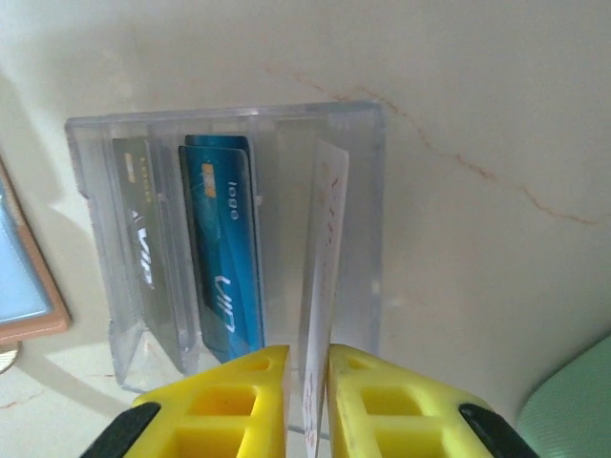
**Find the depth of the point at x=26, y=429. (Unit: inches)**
8.9 in

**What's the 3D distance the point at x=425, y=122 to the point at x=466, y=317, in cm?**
8.7 cm

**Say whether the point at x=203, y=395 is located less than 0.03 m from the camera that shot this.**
no

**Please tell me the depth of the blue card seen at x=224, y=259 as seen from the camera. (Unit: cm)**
12.2 cm

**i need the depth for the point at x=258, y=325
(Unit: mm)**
118 mm

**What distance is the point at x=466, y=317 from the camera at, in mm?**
165 mm

